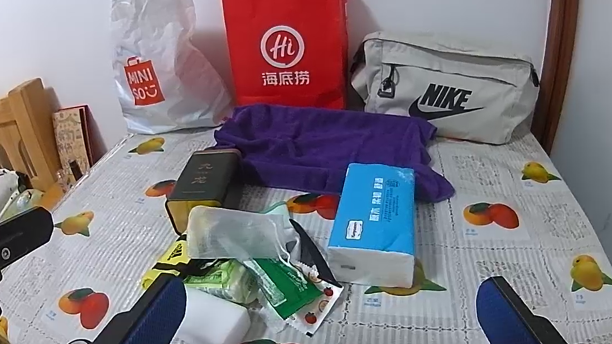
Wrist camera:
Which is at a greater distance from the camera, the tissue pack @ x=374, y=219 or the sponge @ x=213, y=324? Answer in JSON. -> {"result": "tissue pack"}
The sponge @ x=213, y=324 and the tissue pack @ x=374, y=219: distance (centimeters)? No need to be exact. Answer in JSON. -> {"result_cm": 20}
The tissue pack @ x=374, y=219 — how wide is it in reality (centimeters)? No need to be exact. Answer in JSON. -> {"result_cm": 9}
